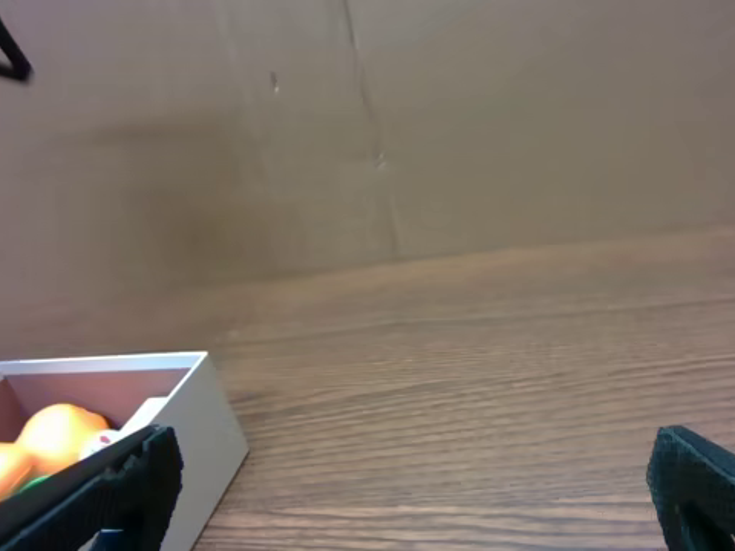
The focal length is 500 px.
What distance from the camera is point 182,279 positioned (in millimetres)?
731

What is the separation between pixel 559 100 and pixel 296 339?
1.261 feet

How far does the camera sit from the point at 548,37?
0.501 meters

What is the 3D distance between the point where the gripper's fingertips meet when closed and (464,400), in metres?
0.302

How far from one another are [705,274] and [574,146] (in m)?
0.195

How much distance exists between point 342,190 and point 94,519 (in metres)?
0.567

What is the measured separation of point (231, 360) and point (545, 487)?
13.08 inches

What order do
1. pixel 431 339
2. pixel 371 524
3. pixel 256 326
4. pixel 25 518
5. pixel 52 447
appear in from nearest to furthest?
1. pixel 25 518
2. pixel 371 524
3. pixel 52 447
4. pixel 431 339
5. pixel 256 326

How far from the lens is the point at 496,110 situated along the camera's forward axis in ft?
1.788

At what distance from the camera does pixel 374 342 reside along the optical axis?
0.487 m

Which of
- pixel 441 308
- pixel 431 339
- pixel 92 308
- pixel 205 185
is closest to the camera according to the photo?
pixel 431 339

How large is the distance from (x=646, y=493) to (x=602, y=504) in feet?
0.088

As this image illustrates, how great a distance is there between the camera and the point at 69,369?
0.393 metres

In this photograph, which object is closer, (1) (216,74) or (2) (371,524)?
(2) (371,524)

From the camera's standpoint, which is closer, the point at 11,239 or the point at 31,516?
the point at 31,516

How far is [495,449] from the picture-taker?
331mm

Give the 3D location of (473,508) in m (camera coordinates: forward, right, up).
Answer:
(0.294, 0.064, -0.141)

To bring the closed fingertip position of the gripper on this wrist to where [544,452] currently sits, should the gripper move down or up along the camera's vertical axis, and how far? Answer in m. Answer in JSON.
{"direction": "down", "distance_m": 0.082}

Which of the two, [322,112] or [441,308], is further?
[322,112]

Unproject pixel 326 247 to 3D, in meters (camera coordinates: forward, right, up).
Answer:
(0.664, -0.052, 0.038)

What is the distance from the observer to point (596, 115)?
526 mm

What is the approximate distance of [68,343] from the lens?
64.4 cm

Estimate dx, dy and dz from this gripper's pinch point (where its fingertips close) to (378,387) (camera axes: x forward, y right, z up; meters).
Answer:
(0.327, 0.003, -0.061)

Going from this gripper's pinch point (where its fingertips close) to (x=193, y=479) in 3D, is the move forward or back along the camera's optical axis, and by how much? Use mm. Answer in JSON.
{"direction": "forward", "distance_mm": 229}

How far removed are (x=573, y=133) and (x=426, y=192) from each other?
181 millimetres

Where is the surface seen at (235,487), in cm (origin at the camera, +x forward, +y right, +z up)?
(35.8, -9.2, -14.9)

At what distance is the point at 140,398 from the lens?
389 millimetres
